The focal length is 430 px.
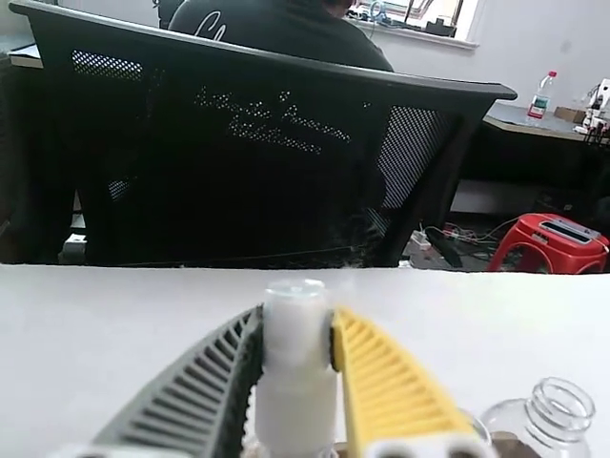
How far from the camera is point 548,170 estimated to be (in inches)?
100.38

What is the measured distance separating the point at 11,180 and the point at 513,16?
8.054 ft

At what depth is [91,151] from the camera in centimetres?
51.3

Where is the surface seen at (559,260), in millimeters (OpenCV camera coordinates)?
(930, 114, 1584)

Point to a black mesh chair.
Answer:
[286, 142]

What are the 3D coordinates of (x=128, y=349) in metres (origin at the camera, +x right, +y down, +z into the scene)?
(-0.123, 0.082, 0.297)

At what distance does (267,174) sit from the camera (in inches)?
21.10

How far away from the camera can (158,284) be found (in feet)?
1.204

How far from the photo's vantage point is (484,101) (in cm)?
46.7

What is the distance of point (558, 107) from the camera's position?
2.421m

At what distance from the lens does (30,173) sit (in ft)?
5.007

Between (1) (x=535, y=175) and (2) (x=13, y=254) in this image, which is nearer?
(2) (x=13, y=254)

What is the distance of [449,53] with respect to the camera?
7.658ft

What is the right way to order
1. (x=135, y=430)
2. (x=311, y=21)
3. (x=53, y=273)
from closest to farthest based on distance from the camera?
1. (x=135, y=430)
2. (x=53, y=273)
3. (x=311, y=21)

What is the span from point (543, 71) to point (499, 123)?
2.687 feet

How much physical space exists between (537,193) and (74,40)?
110.50 inches

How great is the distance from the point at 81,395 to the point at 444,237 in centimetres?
246.6

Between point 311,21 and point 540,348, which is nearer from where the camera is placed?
point 540,348
